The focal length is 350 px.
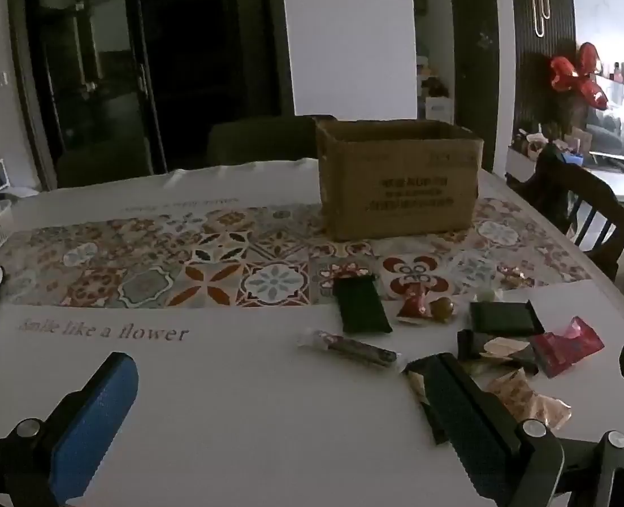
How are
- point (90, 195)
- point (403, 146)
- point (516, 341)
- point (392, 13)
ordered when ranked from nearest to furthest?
point (516, 341)
point (403, 146)
point (90, 195)
point (392, 13)

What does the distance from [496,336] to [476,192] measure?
0.859 ft

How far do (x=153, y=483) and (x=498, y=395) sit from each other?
0.285 m

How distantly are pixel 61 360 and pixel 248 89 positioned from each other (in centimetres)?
157.2

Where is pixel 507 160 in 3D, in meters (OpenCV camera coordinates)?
(1.575, -0.738, 2.398)

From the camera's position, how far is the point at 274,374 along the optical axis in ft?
1.012

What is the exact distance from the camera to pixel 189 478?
0.702 ft

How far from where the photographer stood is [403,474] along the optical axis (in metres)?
0.215

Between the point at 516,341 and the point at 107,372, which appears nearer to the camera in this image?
the point at 107,372

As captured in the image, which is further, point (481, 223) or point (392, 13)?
point (392, 13)

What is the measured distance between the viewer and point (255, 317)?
0.378m

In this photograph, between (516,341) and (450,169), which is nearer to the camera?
(516,341)

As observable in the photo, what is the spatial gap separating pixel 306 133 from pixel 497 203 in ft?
1.736

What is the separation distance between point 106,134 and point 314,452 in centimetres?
197.7

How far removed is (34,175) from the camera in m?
1.557

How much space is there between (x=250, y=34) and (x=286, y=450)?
67.33 inches

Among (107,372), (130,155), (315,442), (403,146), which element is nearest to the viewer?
(107,372)

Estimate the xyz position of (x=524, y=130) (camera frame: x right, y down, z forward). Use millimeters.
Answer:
(1704, -964, 2255)

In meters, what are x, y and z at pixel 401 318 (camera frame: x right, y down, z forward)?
(0.096, 0.069, 0.358)

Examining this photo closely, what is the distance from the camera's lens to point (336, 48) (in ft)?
4.504

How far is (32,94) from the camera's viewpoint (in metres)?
1.355

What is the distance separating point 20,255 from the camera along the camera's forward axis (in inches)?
21.20

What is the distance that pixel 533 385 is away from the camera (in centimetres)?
26.7
